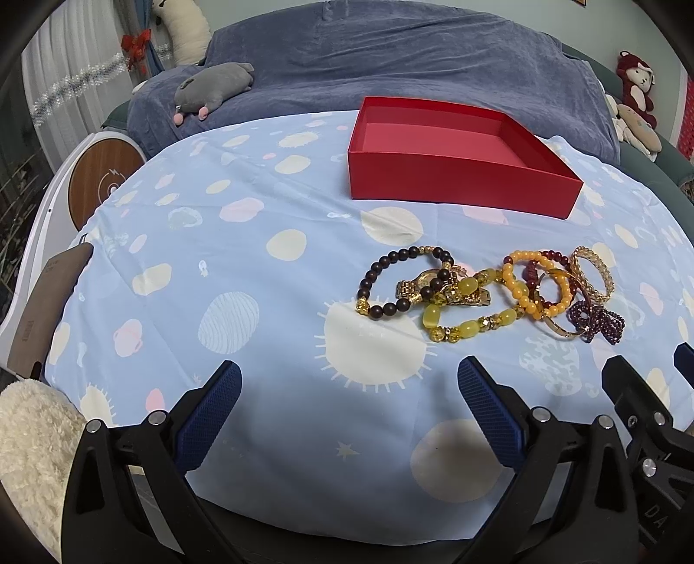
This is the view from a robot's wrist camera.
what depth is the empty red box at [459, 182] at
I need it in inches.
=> That's 8.3 inches.
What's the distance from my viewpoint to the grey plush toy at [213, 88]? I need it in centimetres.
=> Maybe 80.0 centimetres.
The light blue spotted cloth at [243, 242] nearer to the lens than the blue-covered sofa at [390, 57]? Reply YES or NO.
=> YES.
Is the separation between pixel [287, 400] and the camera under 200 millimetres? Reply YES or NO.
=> YES.
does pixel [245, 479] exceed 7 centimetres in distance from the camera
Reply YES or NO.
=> YES.
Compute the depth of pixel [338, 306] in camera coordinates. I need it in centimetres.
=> It's 16.8 centimetres away.
